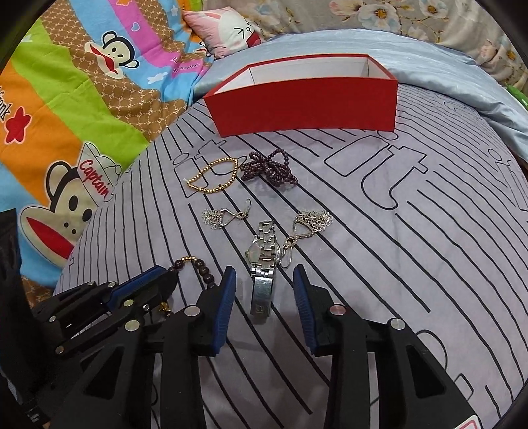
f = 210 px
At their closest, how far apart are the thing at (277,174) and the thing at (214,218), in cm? approximately 2 cm
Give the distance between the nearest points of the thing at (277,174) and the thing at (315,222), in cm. approximately 3 cm
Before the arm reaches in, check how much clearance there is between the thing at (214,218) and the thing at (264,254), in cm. approximately 2 cm
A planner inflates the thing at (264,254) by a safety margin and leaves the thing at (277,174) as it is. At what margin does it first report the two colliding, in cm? approximately 4 cm
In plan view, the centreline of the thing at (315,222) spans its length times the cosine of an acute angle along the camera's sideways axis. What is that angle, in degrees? approximately 38°
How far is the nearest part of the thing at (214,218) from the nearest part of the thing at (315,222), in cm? approximately 4 cm
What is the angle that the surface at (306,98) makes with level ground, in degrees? approximately 89°
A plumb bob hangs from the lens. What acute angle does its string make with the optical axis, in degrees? approximately 40°
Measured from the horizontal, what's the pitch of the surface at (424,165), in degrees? approximately 0°
